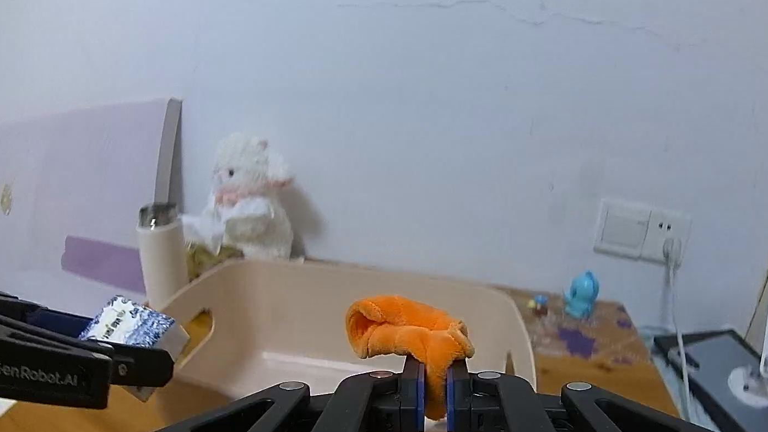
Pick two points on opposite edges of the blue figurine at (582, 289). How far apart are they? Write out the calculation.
Real size: about 7.6 cm
Edges: (573, 317), (589, 270)
Apparent size = sqrt((589 - 573)^2 + (317 - 270)^2) = 50 px
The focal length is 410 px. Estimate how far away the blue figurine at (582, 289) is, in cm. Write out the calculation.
Depth = focal length * real size / apparent size = 410 * 7.6 / 50 = 62.3 cm
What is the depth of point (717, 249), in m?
0.620
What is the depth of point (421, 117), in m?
0.612
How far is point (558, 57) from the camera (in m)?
0.551
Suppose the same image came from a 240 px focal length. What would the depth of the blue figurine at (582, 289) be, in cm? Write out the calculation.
Depth = focal length * real size / apparent size = 240 * 7.6 / 50 = 36.5 cm
